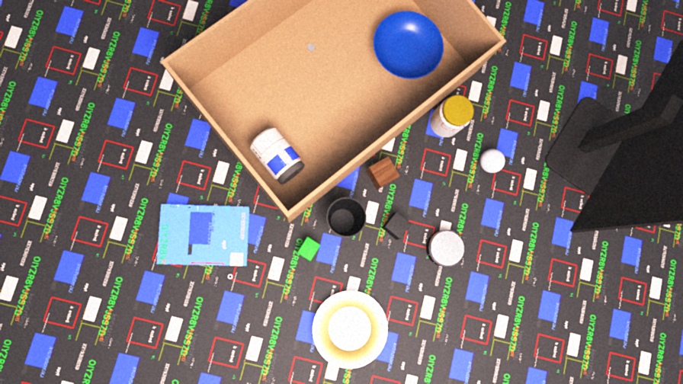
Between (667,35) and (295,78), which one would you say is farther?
(667,35)

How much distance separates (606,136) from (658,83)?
163 millimetres

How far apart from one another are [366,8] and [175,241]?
72.3cm

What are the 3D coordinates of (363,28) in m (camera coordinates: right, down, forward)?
(0.056, -0.404, 1.163)

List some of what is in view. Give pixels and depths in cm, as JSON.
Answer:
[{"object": "book", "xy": [203, 235], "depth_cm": 105.1}, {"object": "monitor", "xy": [636, 164], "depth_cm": 92.3}, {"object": "block", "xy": [396, 225], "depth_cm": 106.2}, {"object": "ball", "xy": [492, 161], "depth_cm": 109.5}]

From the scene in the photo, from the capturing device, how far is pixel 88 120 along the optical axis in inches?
42.27

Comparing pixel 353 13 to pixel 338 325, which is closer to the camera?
pixel 338 325

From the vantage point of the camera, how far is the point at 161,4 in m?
1.126

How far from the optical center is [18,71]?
42.28 inches

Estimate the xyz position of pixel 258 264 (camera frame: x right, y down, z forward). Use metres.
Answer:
(-0.189, 0.165, 1.066)

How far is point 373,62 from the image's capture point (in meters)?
1.154

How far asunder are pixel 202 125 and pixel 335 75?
13.31 inches

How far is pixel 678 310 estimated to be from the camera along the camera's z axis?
114.4 centimetres

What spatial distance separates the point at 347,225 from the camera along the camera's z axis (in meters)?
1.093

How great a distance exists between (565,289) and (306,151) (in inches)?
27.66

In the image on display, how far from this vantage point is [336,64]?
3.753 ft

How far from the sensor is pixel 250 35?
1088mm

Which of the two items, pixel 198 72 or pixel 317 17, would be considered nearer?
pixel 198 72
